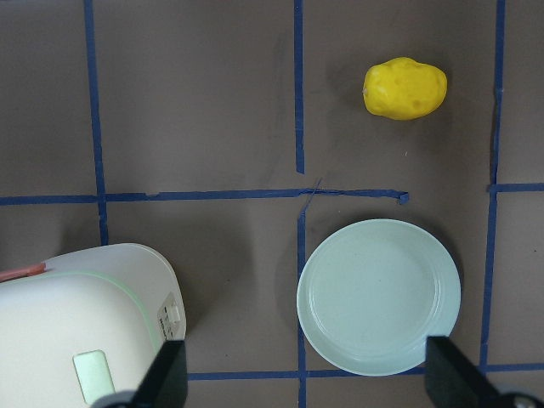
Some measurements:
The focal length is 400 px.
As for pixel 158,348 and pixel 367,343, the farther away is pixel 367,343.
The 3D distance between pixel 383,274 and pixel 396,149 comes to 156 mm.
The distance from the camera to pixel 383,274 is 494 mm.
Measured point to point, pixel 158,348 and pixel 127,128 are 261 mm apart.
In this image, the depth of pixel 396,149 is roughly 480 mm.
